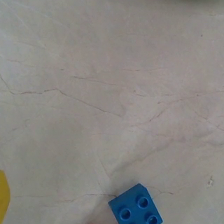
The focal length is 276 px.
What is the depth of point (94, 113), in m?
0.238
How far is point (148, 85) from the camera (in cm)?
25.5
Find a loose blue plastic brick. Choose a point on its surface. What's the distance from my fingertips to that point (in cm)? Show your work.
Where the fingertips would meet: pixel (145, 184), depth ≈ 9.3 cm
Loose blue plastic brick: pixel (134, 213), depth ≈ 21.3 cm
Ahead = object depth - fingertip depth = 21.3 - 9.3 = 12.0 cm
Right of the fingertips ≈ -0.7 cm
Down from the fingertips ≈ 6.8 cm
Straight-line distance = √(ahead² + right² + down²) = √(12.0² + (-0.7)² + 6.8²) = 13.8 cm
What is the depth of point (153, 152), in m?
0.246
